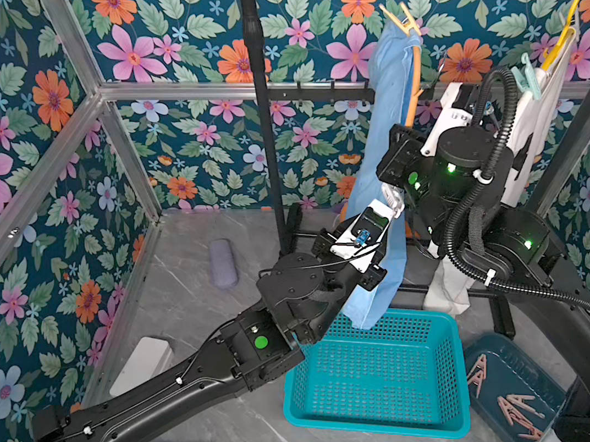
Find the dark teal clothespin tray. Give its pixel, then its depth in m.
(507, 383), 0.890 m
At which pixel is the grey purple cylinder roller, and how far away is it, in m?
(220, 249), 1.106 m
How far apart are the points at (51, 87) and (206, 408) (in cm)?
75.7
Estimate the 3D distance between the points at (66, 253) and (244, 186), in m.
0.493
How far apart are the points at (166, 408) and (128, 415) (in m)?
0.037
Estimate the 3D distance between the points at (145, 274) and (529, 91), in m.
0.986
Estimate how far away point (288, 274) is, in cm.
42.8
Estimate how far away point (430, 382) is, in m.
0.897
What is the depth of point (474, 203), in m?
0.391
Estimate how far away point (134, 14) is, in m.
0.829
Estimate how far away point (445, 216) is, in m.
0.399
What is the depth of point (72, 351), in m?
0.891
